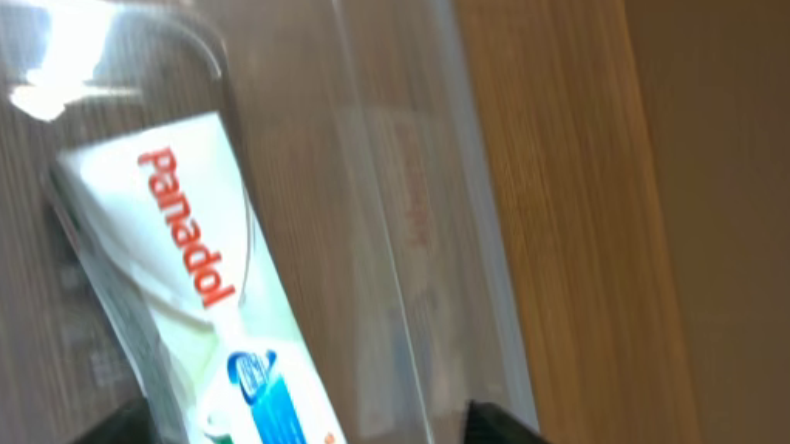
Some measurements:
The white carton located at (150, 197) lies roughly 86mm from the fingertips.
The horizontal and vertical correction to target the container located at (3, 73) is 100mm left and 54mm up.
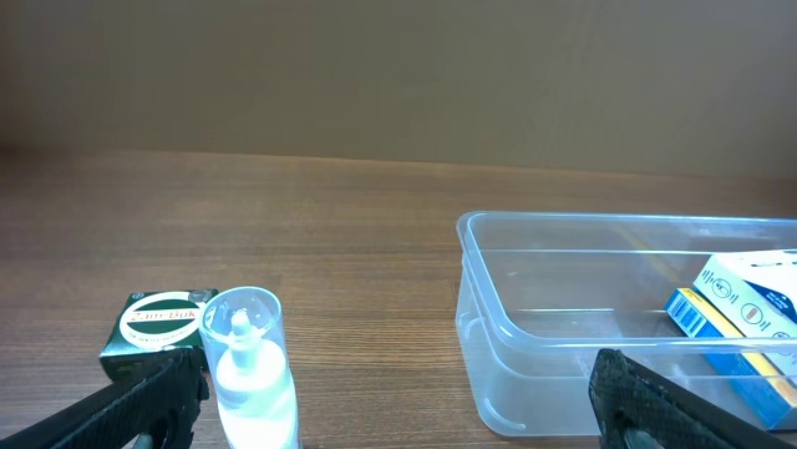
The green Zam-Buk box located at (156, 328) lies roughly 252mm from the fingertips.
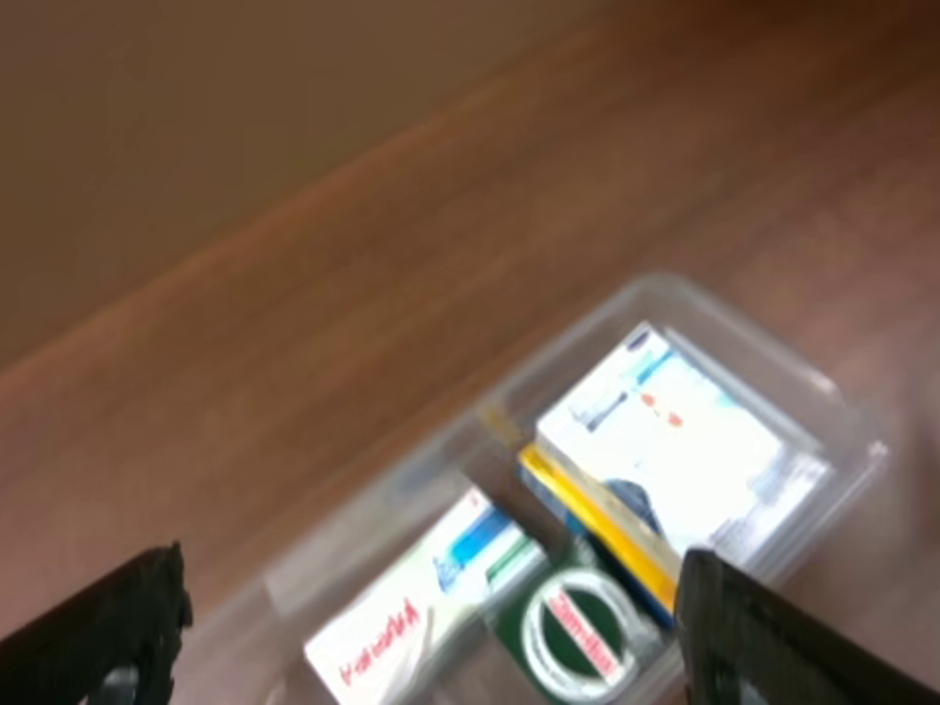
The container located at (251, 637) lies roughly 298mm from the fingertips.
